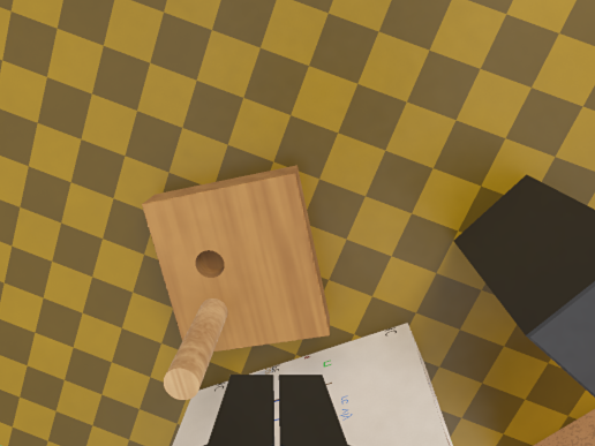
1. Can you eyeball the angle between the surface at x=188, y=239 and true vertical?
Roughly 90 degrees
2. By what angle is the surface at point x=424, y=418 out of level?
Roughly 90 degrees
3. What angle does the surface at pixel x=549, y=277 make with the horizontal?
Roughly 90 degrees
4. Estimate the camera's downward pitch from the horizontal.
Roughly 73 degrees
